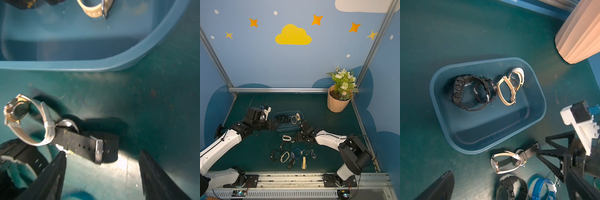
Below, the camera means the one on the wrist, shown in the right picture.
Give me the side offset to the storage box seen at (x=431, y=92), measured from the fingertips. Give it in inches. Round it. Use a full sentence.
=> The side-to-side move that centers the gripper on the storage box seen at (x=431, y=92) is 5 inches left.
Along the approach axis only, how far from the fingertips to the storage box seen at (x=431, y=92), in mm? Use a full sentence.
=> Counting only the direction the gripper points, the storage box seen at (x=431, y=92) is ahead of the jaw tips by 107 millimeters.
